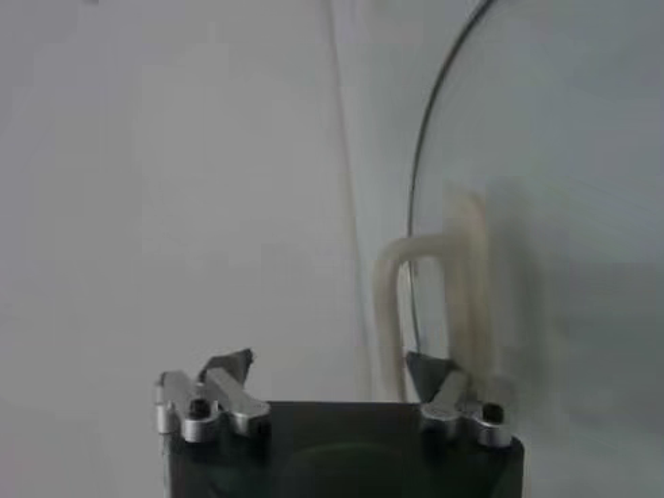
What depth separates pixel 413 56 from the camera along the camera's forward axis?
291 millimetres

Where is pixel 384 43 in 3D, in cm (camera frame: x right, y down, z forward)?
(4.0, -15.6, 34.0)

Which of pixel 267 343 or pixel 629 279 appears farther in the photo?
pixel 267 343

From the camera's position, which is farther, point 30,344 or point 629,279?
point 30,344

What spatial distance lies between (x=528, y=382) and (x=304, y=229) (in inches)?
13.47

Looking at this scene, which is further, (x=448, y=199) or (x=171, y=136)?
(x=171, y=136)

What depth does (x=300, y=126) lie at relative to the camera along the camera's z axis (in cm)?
52.0

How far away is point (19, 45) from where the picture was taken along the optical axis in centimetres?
49.0

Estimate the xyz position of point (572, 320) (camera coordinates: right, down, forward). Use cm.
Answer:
(9.3, 2.7, 17.4)

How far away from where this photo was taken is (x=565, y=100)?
0.163 meters

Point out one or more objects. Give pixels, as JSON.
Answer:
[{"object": "handle", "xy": [469, 305]}]

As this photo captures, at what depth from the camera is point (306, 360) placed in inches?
20.35

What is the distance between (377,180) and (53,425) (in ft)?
1.471

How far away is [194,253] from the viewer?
50.6cm

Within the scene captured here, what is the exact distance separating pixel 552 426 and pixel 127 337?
0.446 metres

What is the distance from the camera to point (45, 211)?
1.607ft

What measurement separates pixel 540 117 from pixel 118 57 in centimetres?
49.0

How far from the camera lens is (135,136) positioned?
0.502 m
